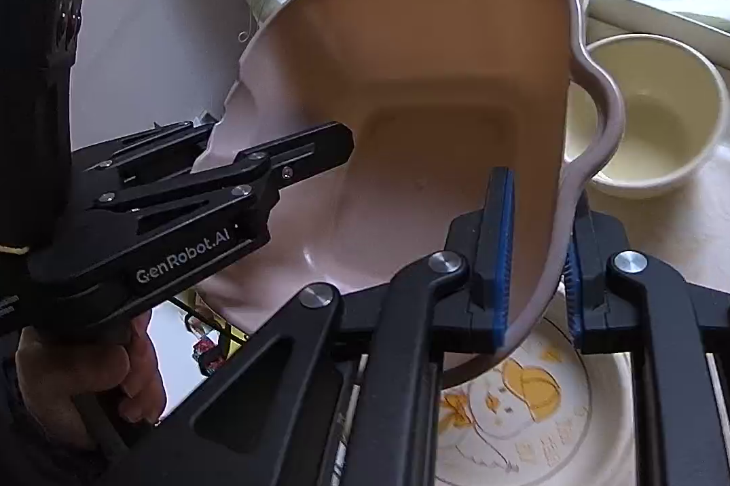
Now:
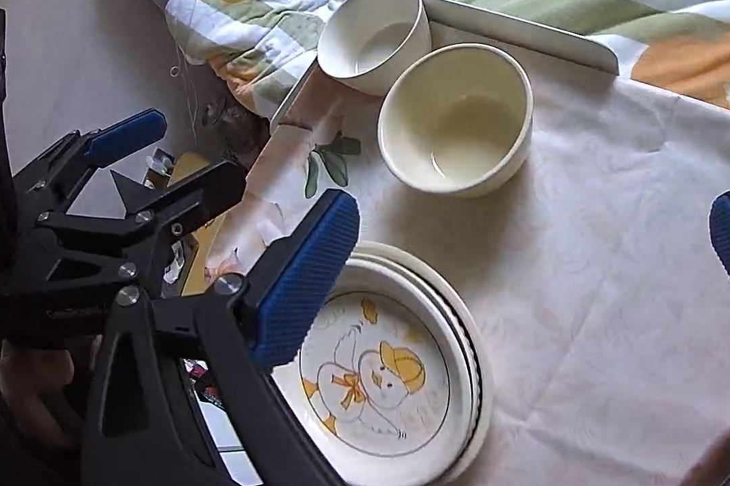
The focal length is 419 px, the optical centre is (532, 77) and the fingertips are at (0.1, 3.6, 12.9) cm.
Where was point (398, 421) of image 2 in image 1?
[510, 451]
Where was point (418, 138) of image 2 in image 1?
[577, 130]
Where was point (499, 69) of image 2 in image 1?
[686, 68]
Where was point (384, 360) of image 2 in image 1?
[507, 381]
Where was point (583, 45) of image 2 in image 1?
out of view
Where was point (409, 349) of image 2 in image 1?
[545, 369]
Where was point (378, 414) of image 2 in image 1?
[485, 442]
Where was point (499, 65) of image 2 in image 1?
[688, 64]
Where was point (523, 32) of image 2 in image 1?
[694, 38]
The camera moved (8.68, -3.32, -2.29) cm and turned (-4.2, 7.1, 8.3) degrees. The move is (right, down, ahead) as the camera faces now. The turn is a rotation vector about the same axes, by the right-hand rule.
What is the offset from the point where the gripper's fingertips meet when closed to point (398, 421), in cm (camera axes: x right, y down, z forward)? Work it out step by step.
In image 1: (510, 451)
Lens distortion: too large to triangulate
Estimated depth ~ 20.0 cm
Right of the camera ~ -9.1 cm
Down from the camera ~ 23.3 cm
Offset = (right, down, depth) - fingertips = (-9.1, 23.3, 20.0) - (0.1, 3.6, 12.9) = (-9.2, 19.7, 7.1) cm
Is that point where the fingertips would close? no
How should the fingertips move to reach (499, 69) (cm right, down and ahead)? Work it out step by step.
In image 1: (686, 68)
Lens distortion: small
Without the rotation = (686, 68) rotated by (4.2, -7.1, -8.3) degrees = (625, 20)
Parallax in x = 625 - 499 = 126 px
Pixels from centre = 625 - 532 = 93 px
Depth = (focal length * move right - pixels from centre * move ahead) / parallax = (419 * 8.68 - 93 * (-2.29)) / 126 = (3636.92 - (-212.97)) / 126 = 3849.89 / 126 = 30.6 cm
Right of the camera = (x - centre x) * depth / focal length = (499 - 532) * 30.6 / 419 = -2.4 cm
Down from the camera = (y - centre y) * depth / focal length = (69 - 77) * 30.6 / 419 = -0.6 cm
Offset = (right, down, depth) - fingertips = (-2.4, -0.6, 30.6) - (0.1, 3.6, 12.9) = (-2.5, -4.2, 17.7) cm
Is that point where the fingertips would close? no
